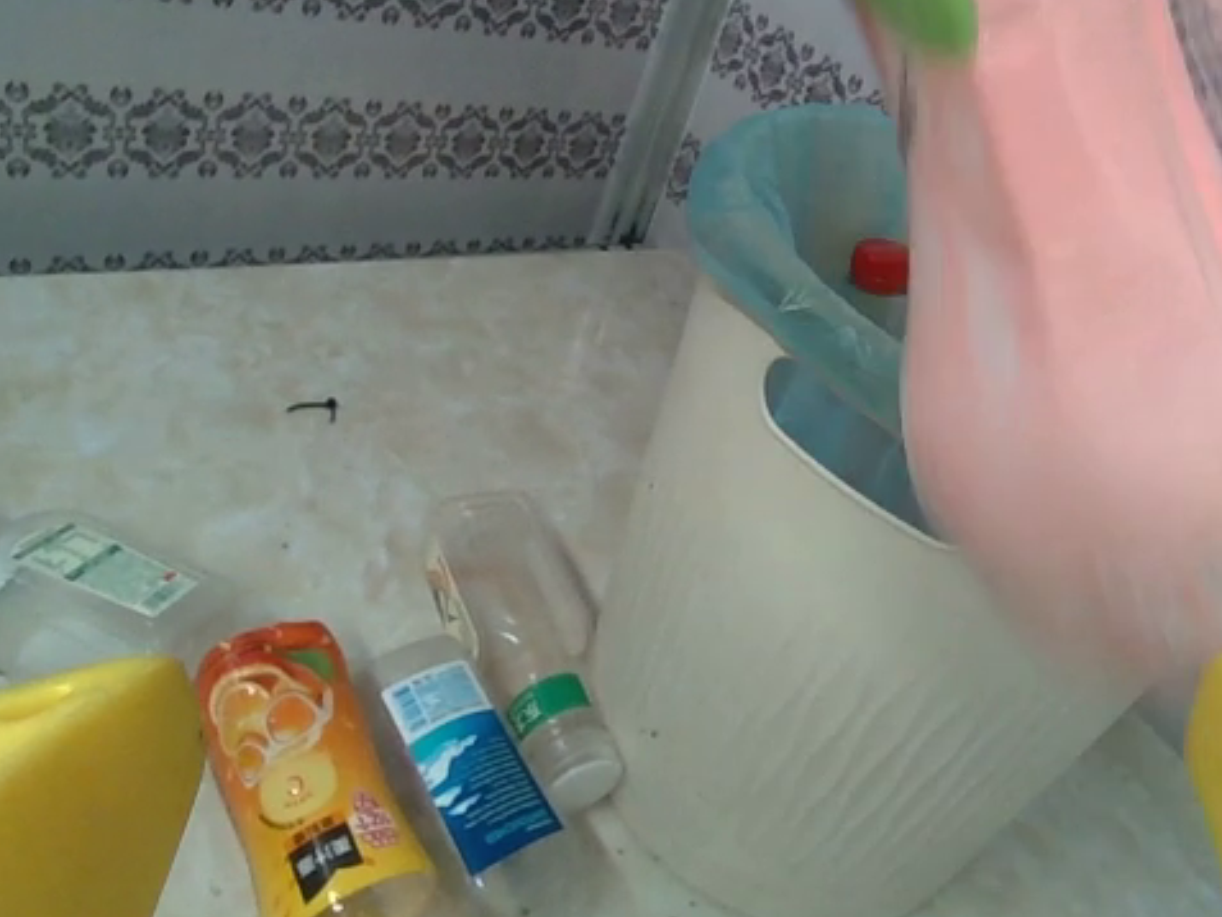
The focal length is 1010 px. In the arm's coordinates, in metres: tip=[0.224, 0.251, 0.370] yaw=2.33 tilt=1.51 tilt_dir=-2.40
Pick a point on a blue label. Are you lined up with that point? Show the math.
Blue label: at (462, 756)
Going straight down, the gripper lands: below the picture
Error right in the picture ~ 0.000 m
Error up in the picture ~ 0.206 m
Picture right, in the arm's axes = (cos(yaw), sin(yaw)) = (cos(2.33), sin(2.33)) = (-0.688, 0.725)
Picture up, in the arm's axes = (-sin(yaw), cos(yaw)) = (-0.725, -0.688)
Move = error right * picture right + error up * picture up = 0.000 * (-0.688, 0.725) + 0.206 * (-0.725, -0.688) = (-0.149, -0.142) m
Goal = tip + move = (0.224, 0.251) + (-0.149, -0.142) = (0.075, 0.109) m
Length of the move = sqrt((-0.149)**2 + (-0.142)**2) = 0.206 m
Lined up (within 0.02 m)? 0.206 >= 0.02, so no
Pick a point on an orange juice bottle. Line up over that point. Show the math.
Orange juice bottle: at (295, 751)
Going straight down, the gripper lands: below the picture
Error right in the picture ~ -0.064 m
Error up in the picture ~ 0.190 m
Picture right, in the arm's axes = (cos(yaw), sin(yaw)) = (cos(2.33), sin(2.33)) = (-0.688, 0.725)
Picture up, in the arm's axes = (-sin(yaw), cos(yaw)) = (-0.725, -0.688)
Move = error right * picture right + error up * picture up = -0.064 * (-0.688, 0.725) + 0.190 * (-0.725, -0.688) = (-0.094, -0.177) m
Goal = tip + move = (0.224, 0.251) + (-0.094, -0.177) = (0.130, 0.074) m
Length of the move = sqrt((-0.094)**2 + (-0.177)**2) = 0.200 m
Lined up already (within 0.02 m)? 0.200 >= 0.02, so no
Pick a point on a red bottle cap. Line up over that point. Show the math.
Red bottle cap: at (879, 267)
Going straight down, the gripper lands: below the picture
Error right in the picture ~ 0.132 m
Error up in the picture ~ 0.378 m
Picture right, in the arm's axes = (cos(yaw), sin(yaw)) = (cos(2.33), sin(2.33)) = (-0.688, 0.725)
Picture up, in the arm's axes = (-sin(yaw), cos(yaw)) = (-0.725, -0.688)
Move = error right * picture right + error up * picture up = 0.132 * (-0.688, 0.725) + 0.378 * (-0.725, -0.688) = (-0.365, -0.164) m
Goal = tip + move = (0.224, 0.251) + (-0.365, -0.164) = (-0.141, 0.087) m
Length of the move = sqrt((-0.365)**2 + (-0.164)**2) = 0.400 m
Lined up already (within 0.02 m)? 0.400 >= 0.02, so no
